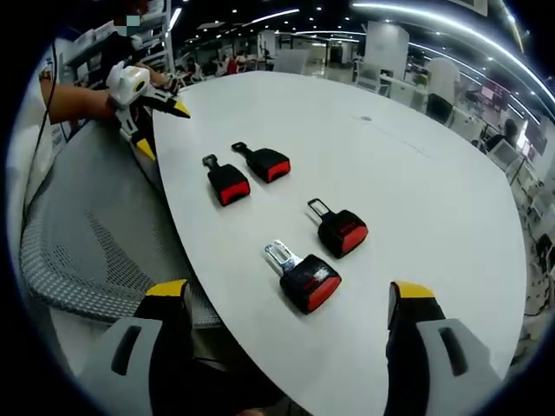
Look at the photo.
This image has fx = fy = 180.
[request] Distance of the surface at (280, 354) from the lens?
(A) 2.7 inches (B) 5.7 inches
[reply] B
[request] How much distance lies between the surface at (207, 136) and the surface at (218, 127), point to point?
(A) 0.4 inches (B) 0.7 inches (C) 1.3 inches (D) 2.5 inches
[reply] D
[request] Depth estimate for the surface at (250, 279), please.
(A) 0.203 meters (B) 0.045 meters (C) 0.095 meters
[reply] A
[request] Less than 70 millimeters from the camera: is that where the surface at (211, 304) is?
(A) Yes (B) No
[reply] B
